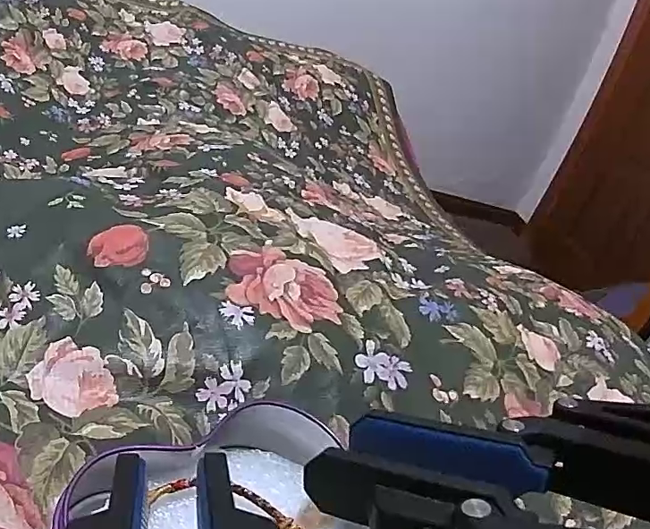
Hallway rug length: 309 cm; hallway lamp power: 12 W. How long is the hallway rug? The hallway rug is 309 cm long.
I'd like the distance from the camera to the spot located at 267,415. 180 millimetres.
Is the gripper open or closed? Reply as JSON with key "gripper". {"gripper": "open"}
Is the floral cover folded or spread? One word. Spread
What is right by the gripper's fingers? A thin braided cord in a purple-rimmed item is right by the gripper's fingers.
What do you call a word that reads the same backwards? A palindrome
